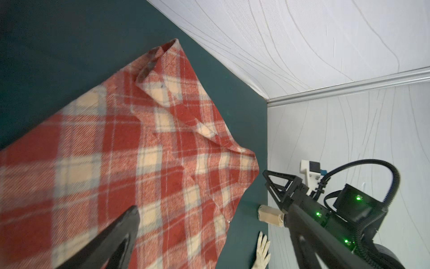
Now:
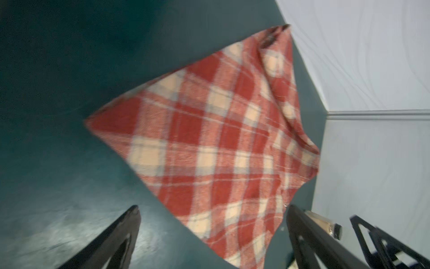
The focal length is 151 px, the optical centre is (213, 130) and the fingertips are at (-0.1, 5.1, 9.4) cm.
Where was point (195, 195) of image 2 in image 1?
out of view
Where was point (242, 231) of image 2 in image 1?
out of view
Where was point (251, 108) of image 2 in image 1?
[145, 154]
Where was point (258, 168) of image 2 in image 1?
[177, 210]
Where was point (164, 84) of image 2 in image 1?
out of view
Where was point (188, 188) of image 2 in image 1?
out of view
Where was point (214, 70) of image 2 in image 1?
[54, 142]
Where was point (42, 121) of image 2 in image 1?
out of view
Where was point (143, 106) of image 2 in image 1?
out of view
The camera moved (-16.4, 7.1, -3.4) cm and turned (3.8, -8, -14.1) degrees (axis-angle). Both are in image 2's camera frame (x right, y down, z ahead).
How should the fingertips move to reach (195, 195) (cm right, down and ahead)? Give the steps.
Match in image 1: out of view, so can't triangulate
Depth by eye ≈ 22.4 cm
Right of the camera ≈ -2.6 cm
Down from the camera ≈ 9.1 cm
Offset = (right, down, depth) - fingertips = (-2.6, 9.1, 22.4) - (-0.1, 5.1, 9.4) = (-2.5, 4.0, 13.0) cm
If I closed now, would that point be between the fingertips? no
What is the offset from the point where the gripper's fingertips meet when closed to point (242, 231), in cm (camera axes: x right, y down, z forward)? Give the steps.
Match in image 1: out of view, so can't triangulate
Depth by eye ≈ 30.8 cm
Right of the camera ≈ 6.1 cm
Down from the camera ≈ 19.3 cm
Offset = (right, down, depth) - fingertips = (6.1, 19.3, 30.8) - (-0.1, 5.1, 9.4) = (6.2, 14.2, 21.4) cm
If I closed now, would that point be between the fingertips? no
